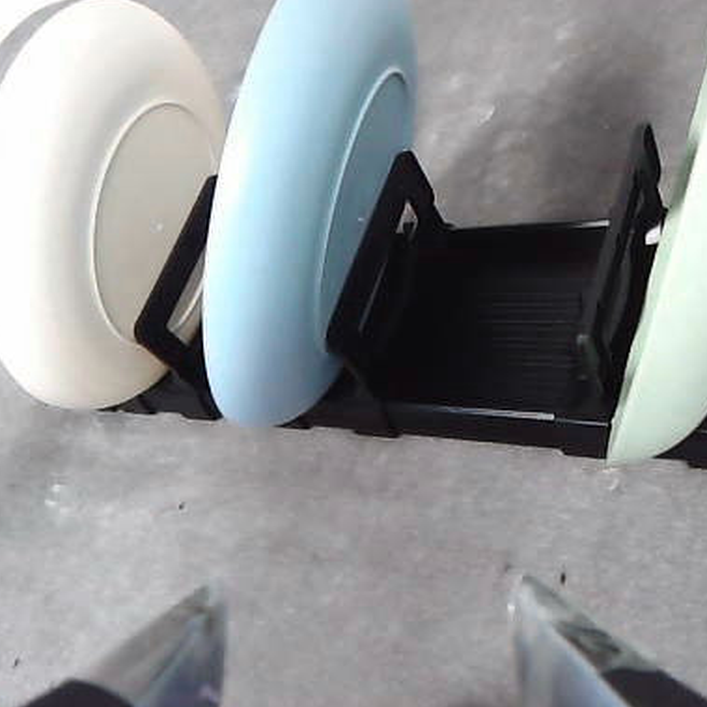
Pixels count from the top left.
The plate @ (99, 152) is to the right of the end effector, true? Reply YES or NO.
NO
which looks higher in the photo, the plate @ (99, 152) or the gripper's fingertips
the plate @ (99, 152)
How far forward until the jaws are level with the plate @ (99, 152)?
279mm
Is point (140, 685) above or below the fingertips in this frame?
below
